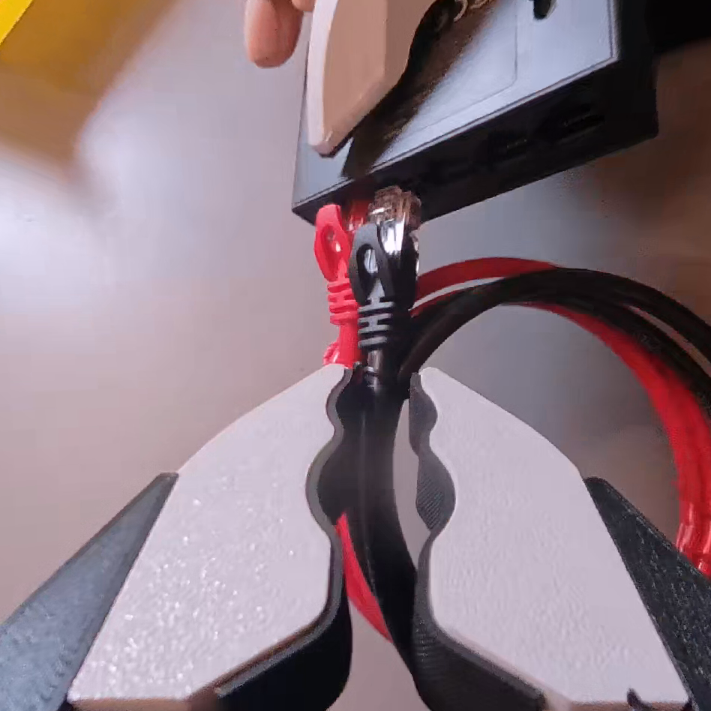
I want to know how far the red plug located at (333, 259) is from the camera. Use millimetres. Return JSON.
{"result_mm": 148}
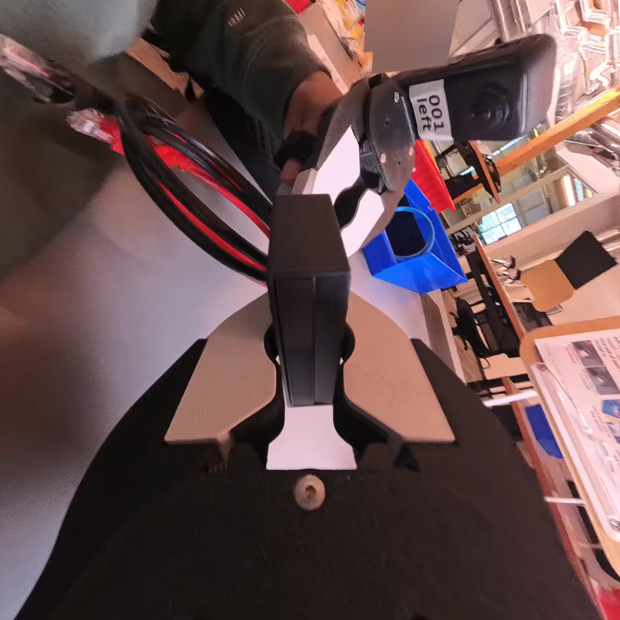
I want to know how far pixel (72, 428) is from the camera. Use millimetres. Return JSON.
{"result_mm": 120}
